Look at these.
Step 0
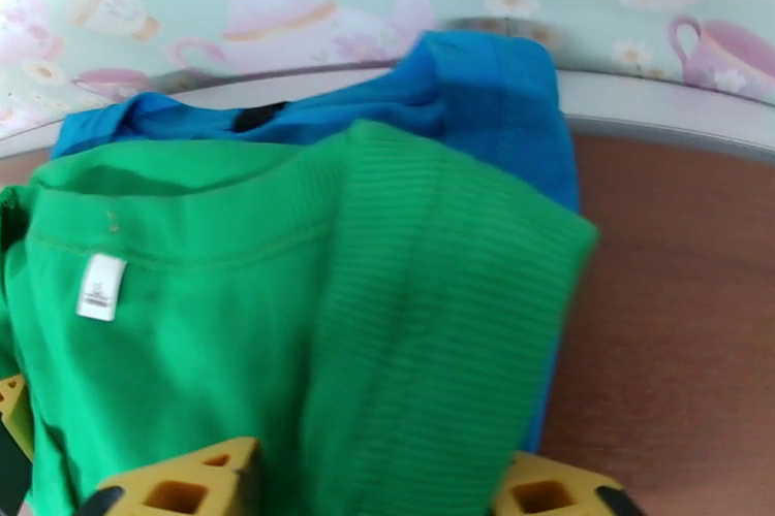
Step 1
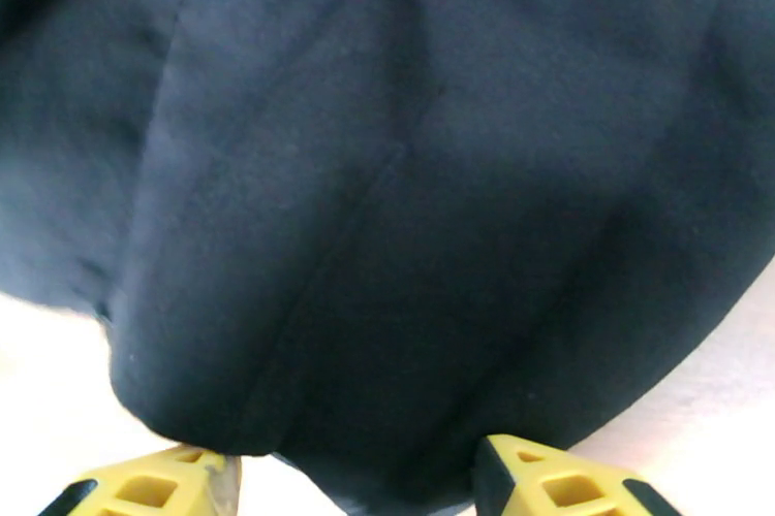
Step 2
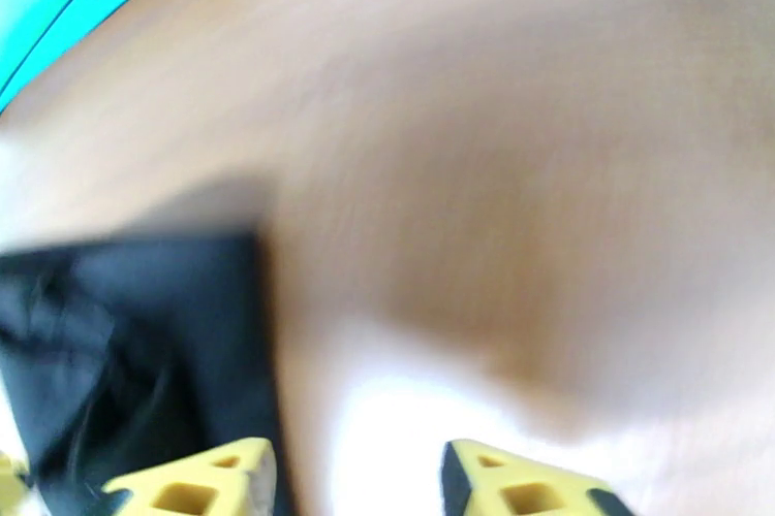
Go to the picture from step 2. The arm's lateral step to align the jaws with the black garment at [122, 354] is 0.103 m left.
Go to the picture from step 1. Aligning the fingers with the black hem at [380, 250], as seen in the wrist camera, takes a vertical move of 0.037 m up.
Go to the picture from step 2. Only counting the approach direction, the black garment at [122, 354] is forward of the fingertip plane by 0.054 m.
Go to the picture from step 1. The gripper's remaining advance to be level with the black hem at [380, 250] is 0.025 m.
